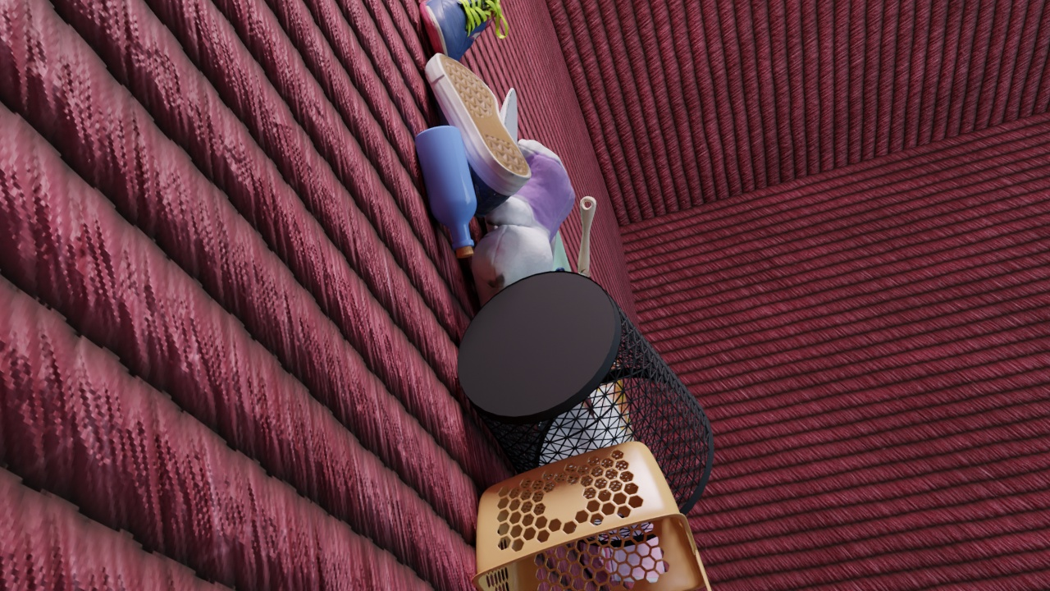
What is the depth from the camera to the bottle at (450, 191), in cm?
76.5
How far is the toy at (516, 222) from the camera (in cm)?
87.1
